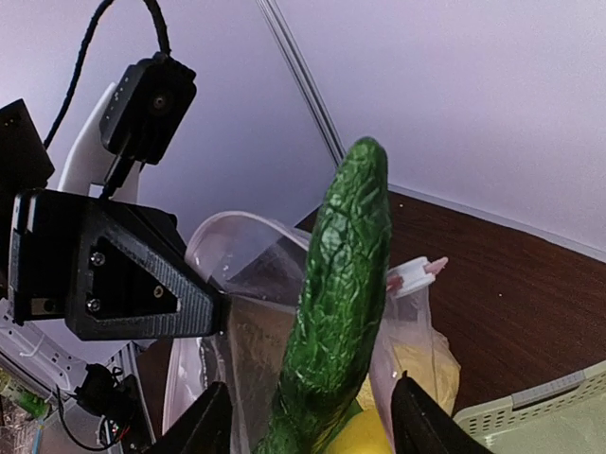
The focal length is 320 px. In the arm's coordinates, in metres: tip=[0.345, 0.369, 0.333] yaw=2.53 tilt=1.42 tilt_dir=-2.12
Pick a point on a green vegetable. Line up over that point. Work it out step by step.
Green vegetable: pixel (329, 350)
Going straight down, the gripper lands at: (313, 396)
Error right in the image ≈ 0.016 m
Error up in the image ≈ -0.004 m
Image right, in the arm's axes = (cos(yaw), sin(yaw)) = (cos(2.53), sin(2.53)) = (-0.819, 0.574)
Image up, in the arm's axes = (-sin(yaw), cos(yaw)) = (-0.574, -0.819)
Move = error right · image right + error up · image up = 0.016 · (-0.819, 0.574) + (-0.004) · (-0.574, -0.819) = (-0.011, 0.012) m
Target = tip + move = (0.345, 0.369) + (-0.011, 0.012) = (0.334, 0.381) m
Length of the move = √((-0.011)² + 0.012²) = 0.016 m
Lined up before moving (within 0.02 m)? 0.016 < 0.02, so yes
